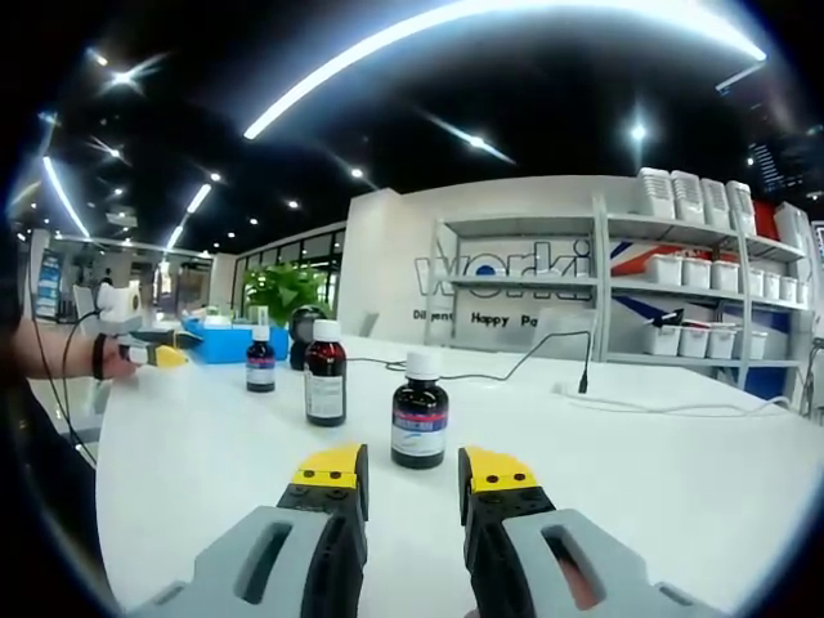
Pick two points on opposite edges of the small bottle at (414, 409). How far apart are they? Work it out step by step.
Real size: about 4.3 cm
Edge pixels: (392, 409), (446, 411)
Apparent size = sqrt((446 - 392)^2 + (411 - 409)^2) = 54 px
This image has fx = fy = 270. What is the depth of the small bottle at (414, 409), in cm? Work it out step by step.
Distance from the camera = focal length * real size / apparent size = 270 * 4.3 / 54 = 21.5 cm
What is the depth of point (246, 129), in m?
1.73
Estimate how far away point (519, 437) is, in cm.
26.7
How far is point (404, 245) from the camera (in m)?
3.29
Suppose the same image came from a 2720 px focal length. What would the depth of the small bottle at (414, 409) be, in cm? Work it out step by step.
Distance from the camera = focal length * real size / apparent size = 2720 * 4.3 / 54 = 216.6 cm
